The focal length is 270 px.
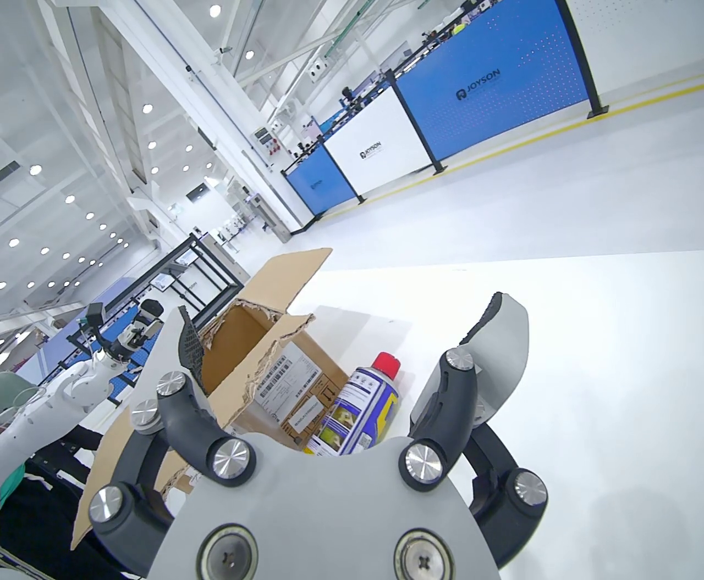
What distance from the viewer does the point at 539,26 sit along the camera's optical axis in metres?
1.58

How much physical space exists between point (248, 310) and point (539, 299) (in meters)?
0.52

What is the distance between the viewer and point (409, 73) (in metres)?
2.38

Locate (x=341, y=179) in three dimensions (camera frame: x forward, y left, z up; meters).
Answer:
(3.903, -0.107, 1.541)

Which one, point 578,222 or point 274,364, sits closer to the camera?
point 274,364

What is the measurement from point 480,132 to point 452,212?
1.03 m

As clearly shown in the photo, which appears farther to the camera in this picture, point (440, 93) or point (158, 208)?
point (158, 208)

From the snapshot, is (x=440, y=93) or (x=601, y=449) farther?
(x=440, y=93)

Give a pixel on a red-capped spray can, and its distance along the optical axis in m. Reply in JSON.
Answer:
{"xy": [359, 407], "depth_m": 0.299}

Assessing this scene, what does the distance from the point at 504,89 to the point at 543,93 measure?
0.966ft

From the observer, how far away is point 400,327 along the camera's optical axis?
43.6 cm

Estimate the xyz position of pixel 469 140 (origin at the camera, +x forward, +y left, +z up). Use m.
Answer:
(2.470, -1.333, 1.397)

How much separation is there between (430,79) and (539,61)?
87.7cm

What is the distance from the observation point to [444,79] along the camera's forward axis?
7.299 feet

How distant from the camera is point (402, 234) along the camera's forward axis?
7.637ft

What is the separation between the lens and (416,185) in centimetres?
302.4

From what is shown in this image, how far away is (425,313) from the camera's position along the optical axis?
1.388 ft

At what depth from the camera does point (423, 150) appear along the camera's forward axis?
2.83 metres
